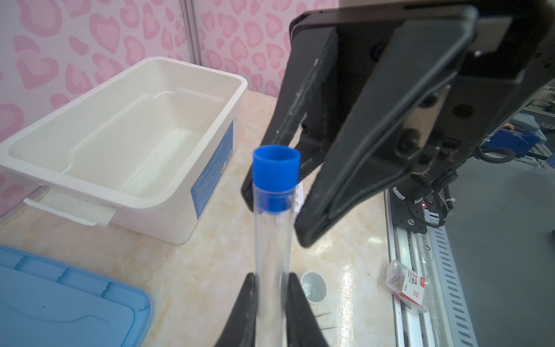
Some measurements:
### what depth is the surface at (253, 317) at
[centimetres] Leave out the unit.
7.2

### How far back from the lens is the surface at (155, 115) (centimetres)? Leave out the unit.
46.8

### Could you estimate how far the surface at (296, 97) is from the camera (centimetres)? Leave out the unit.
8.0

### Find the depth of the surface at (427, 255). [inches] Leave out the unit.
15.6

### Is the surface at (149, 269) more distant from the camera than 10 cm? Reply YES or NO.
YES

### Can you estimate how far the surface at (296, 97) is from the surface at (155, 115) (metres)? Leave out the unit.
0.493

